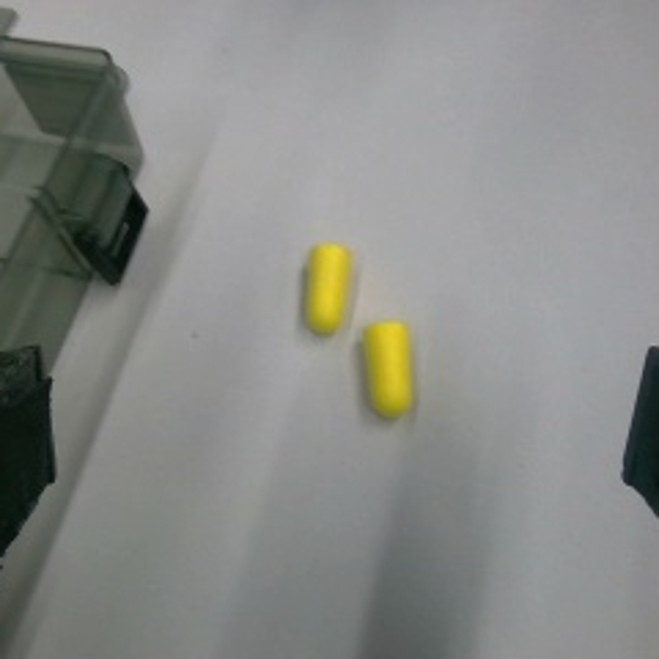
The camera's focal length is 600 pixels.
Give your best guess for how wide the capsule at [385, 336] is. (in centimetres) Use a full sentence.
The capsule at [385, 336] is roughly 1.1 centimetres across.
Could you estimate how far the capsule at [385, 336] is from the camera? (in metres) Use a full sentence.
The camera is separated from the capsule at [385, 336] by 0.158 metres.
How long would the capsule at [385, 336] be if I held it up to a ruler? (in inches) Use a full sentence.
The physical length of the capsule at [385, 336] comes to roughly 1.0 inches.
